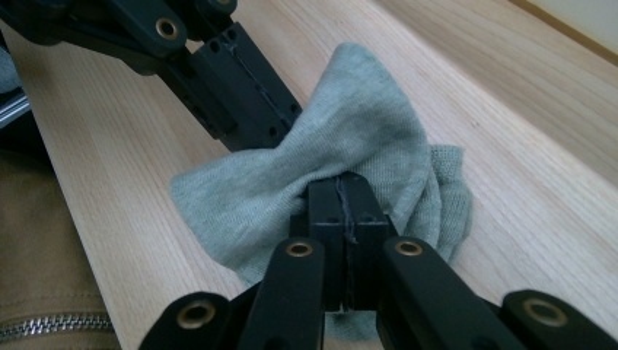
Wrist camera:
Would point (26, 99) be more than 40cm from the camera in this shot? no
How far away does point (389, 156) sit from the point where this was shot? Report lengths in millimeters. 88mm, roughly.
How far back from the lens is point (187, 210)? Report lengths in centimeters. Approximately 8.1cm.
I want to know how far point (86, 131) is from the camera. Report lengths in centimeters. The camera is 15.6cm from point (86, 131).
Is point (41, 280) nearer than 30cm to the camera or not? yes
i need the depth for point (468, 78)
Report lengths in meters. Maybe 0.135m.
